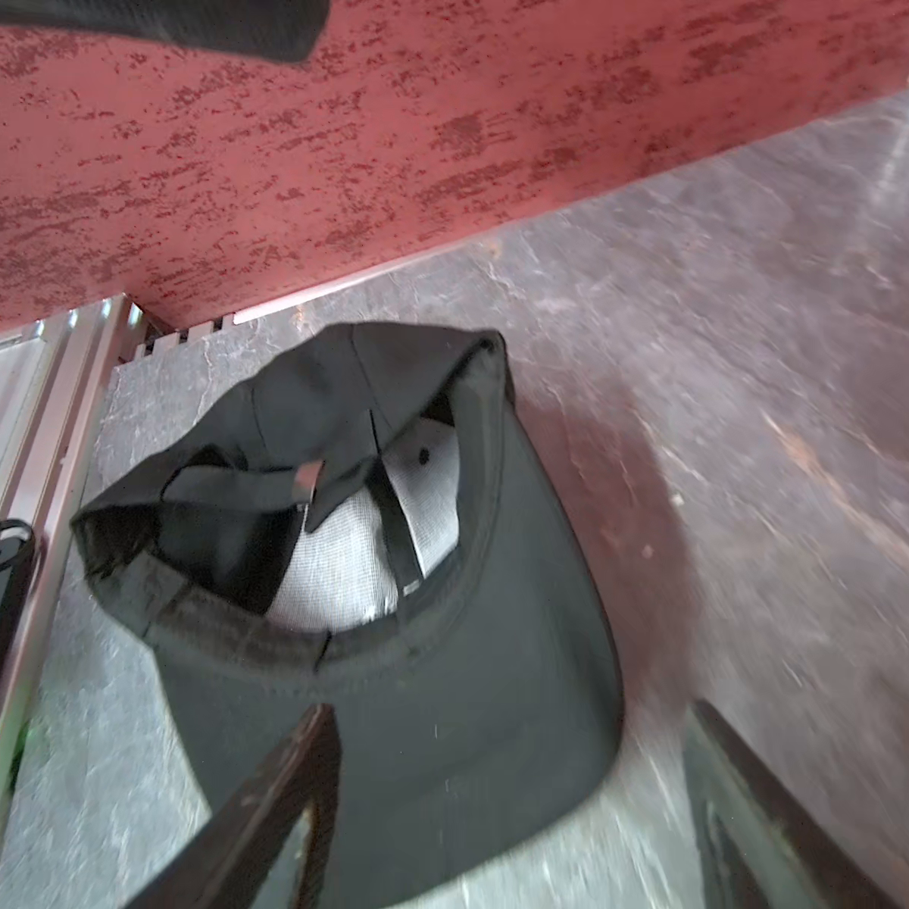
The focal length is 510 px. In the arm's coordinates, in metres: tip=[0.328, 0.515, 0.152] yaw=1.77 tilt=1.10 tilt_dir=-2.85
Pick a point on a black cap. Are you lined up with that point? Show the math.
Black cap: pixel (418, 709)
Spot straight below the gripper: (564, 791)
Offset right in the image ≈ -0.056 m
Offset up in the image ≈ 0.025 m
Image right, in the arm's axes = (cos(yaw), sin(yaw)) = (cos(1.77), sin(1.77)) = (-0.198, 0.980)
Image up, in the arm's axes = (-sin(yaw), cos(yaw)) = (-0.980, -0.198)
Move = offset right × image right + offset up × image up = -0.056 × (-0.198, 0.980) + 0.025 × (-0.980, -0.198) = (-0.013, -0.060) m
Target = tip + move = (0.328, 0.515) + (-0.013, -0.060) = (0.315, 0.455) m
Length of the move = √((-0.013)² + (-0.060)²) = 0.061 m
Lined up (within 0.02 m)? 0.061 ≥ 0.02, so no
